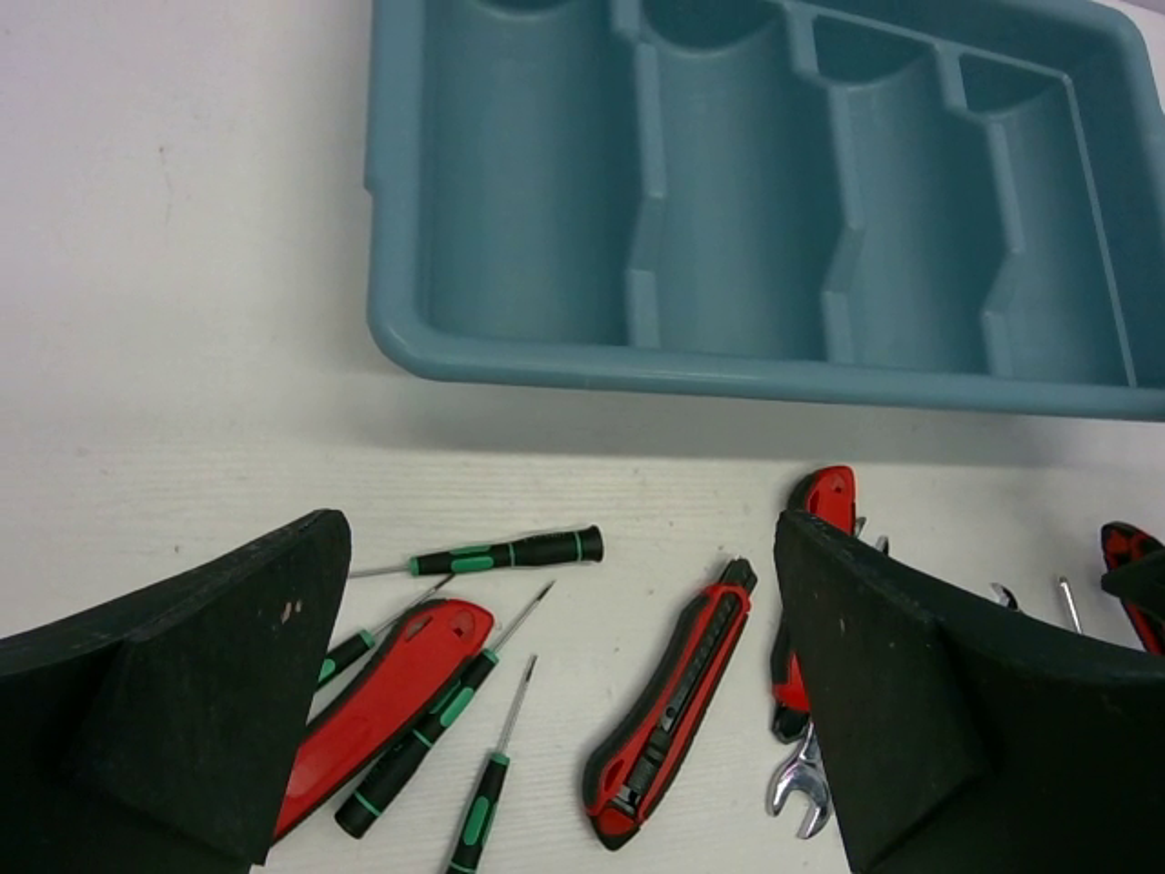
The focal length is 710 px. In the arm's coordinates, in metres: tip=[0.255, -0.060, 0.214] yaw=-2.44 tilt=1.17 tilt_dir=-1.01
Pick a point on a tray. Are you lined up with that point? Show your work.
Tray: at (729, 374)
Going straight down, the gripper lands at: (437, 592)
Gap right in the picture ≈ 0.119 m
Gap up in the picture ≈ 0.094 m
Picture right, in the arm's axes = (cos(yaw), sin(yaw)) = (cos(-2.44), sin(-2.44)) = (-0.764, -0.645)
Picture up, in the arm's axes = (-sin(yaw), cos(yaw)) = (0.645, -0.764)
Move = gap right × picture right + gap up × picture up = 0.119 × (-0.764, -0.645) + 0.094 × (0.645, -0.764) = (-0.030, -0.149) m
New position = tip + move = (0.255, -0.060) + (-0.030, -0.149) = (0.225, -0.209) m
Length of the move = √((-0.030)² + (-0.149)²) = 0.152 m
Lined up (within 0.02 m)? 0.152 ≥ 0.02, so no
